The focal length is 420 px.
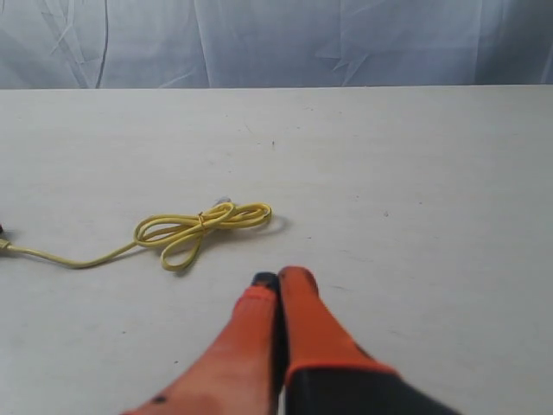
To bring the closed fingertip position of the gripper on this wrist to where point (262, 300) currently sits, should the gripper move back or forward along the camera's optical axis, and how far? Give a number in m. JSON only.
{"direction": "back", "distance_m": 0.022}

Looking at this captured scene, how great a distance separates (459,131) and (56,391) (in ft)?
1.603

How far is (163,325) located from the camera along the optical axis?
12.57 inches

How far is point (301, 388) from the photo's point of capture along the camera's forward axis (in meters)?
0.067

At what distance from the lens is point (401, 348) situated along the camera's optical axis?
0.294m

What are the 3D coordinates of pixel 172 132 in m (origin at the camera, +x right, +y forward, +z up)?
(-0.138, 0.573, 0.077)

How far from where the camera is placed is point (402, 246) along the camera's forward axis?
1.223ft

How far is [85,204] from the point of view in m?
0.450

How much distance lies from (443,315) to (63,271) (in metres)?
0.312

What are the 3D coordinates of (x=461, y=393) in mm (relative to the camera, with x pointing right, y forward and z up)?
(116, 267, -127)

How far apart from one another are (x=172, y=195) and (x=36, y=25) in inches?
23.35

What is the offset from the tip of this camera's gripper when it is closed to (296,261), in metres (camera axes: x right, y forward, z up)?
(0.017, 0.246, -0.028)

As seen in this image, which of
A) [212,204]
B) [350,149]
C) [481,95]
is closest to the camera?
[212,204]

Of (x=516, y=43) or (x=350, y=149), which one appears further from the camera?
(x=516, y=43)

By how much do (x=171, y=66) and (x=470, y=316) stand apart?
69.4 centimetres

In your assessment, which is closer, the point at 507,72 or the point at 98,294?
the point at 98,294

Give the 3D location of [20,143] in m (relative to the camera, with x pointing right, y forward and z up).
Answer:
(-0.339, 0.572, 0.063)

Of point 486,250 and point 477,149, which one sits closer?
point 486,250

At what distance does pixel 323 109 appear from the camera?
604 millimetres

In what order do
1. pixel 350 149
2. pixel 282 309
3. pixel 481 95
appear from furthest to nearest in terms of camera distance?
pixel 481 95 → pixel 350 149 → pixel 282 309

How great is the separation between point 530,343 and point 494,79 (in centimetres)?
56.9

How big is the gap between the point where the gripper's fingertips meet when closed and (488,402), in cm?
21.4

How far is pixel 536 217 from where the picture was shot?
393 mm

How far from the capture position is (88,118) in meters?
0.623

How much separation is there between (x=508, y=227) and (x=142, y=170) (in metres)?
0.385

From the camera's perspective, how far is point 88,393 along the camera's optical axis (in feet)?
0.919

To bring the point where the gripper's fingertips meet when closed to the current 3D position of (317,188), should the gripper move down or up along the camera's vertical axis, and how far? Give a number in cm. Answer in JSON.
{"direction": "up", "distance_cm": 3.6}
